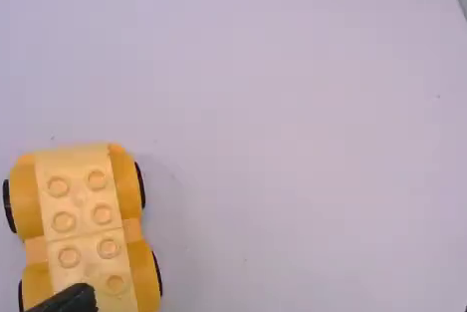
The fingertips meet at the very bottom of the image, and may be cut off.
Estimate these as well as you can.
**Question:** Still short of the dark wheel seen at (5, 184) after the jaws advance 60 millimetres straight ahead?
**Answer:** yes

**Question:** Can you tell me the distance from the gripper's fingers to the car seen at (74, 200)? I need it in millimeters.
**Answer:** roughly 123 millimetres

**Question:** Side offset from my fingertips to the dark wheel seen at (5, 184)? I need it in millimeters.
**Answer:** left 129 millimetres

